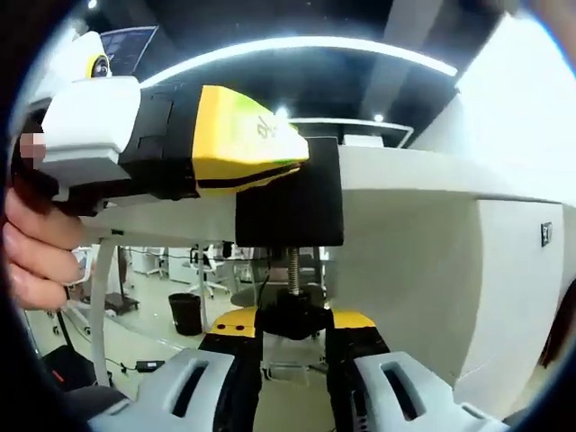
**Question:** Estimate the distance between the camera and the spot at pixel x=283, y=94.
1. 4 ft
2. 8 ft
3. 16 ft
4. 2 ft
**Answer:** 2. 8 ft

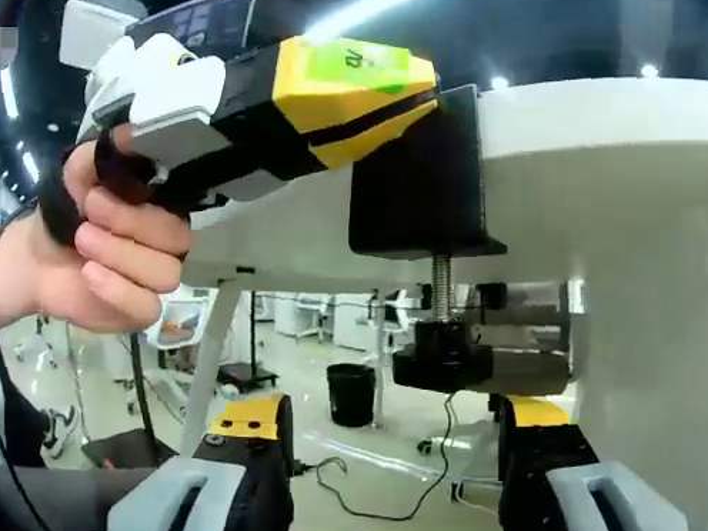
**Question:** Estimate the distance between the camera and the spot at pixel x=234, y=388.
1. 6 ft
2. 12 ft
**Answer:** 1. 6 ft

